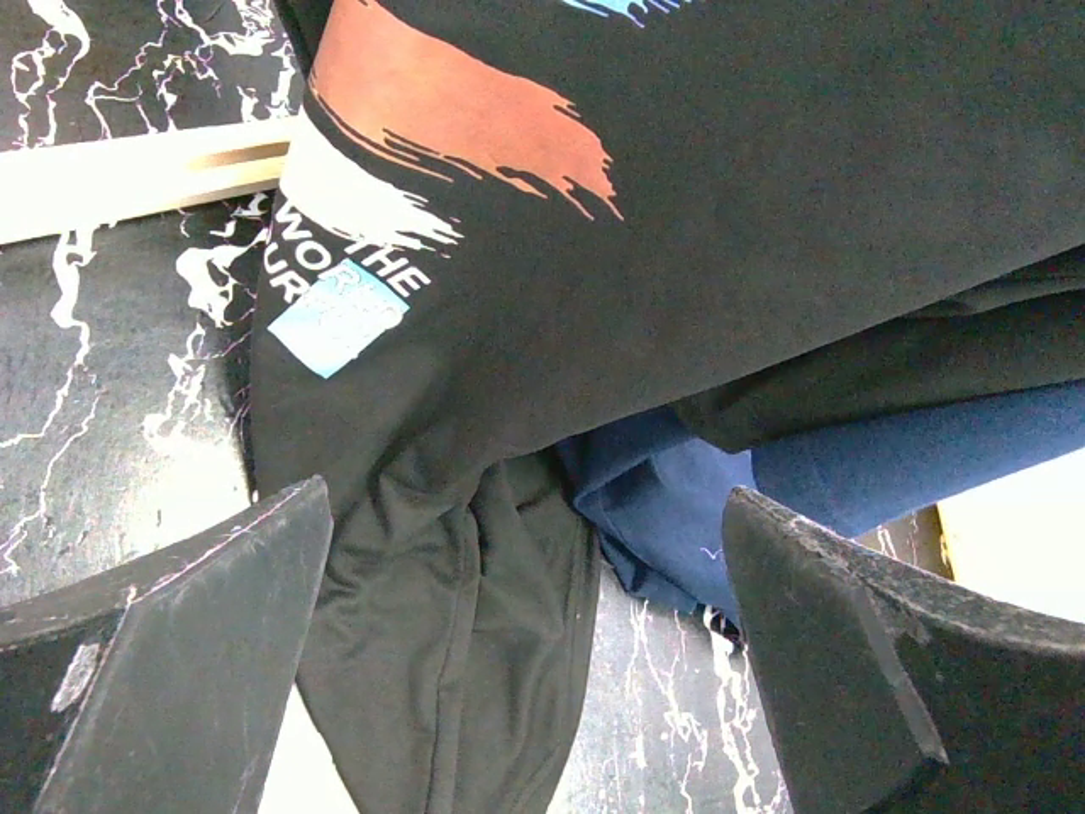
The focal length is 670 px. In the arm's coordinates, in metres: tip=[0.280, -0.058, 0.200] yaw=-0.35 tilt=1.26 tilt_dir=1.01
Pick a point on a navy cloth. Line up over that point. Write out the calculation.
Navy cloth: pixel (653, 484)
Going straight down, the gripper lands at: (309, 565)
Offset right in the image ≈ 0.171 m
Offset up in the image ≈ 0.051 m
Image right, in the arm's axes = (cos(yaw), sin(yaw)) = (cos(-0.35), sin(-0.35)) = (0.939, -0.343)
Image up, in the arm's axes = (-sin(yaw), cos(yaw)) = (0.343, 0.939)
Move = offset right × image right + offset up × image up = 0.171 × (0.939, -0.343) + 0.051 × (0.343, 0.939) = (0.178, -0.011) m
New position = tip + move = (0.280, -0.058) + (0.178, -0.011) = (0.458, -0.069) m
Distance to move = √(0.178² + (-0.011)²) = 0.178 m
Already lined up (within 0.02 m)? 0.178 ≥ 0.02, so no
